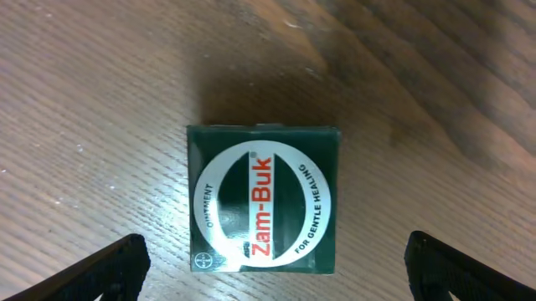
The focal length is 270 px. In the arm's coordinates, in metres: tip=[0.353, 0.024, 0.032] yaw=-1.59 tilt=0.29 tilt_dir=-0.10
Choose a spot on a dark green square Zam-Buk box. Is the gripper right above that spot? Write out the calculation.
Dark green square Zam-Buk box: at (263, 166)
Spot straight below the gripper: (266, 224)
Offset right in the image ~ -0.001 m
Offset up in the image ~ 0.025 m
Image right, in the arm's axes = (cos(yaw), sin(yaw)) = (cos(-1.59), sin(-1.59)) = (-0.019, -1.000)
Image up, in the arm's axes = (-sin(yaw), cos(yaw)) = (1.000, -0.019)
Move = offset right * image right + offset up * image up = -0.001 * (-0.019, -1.000) + 0.025 * (1.000, -0.019) = (0.025, 0.001) m
New position = tip + move = (0.353, 0.024) + (0.025, 0.001) = (0.378, 0.025) m
Length of the move = sqrt(0.025**2 + 0.001**2) = 0.025 m
Lined up (within 0.02 m)? 0.025 >= 0.02, so no
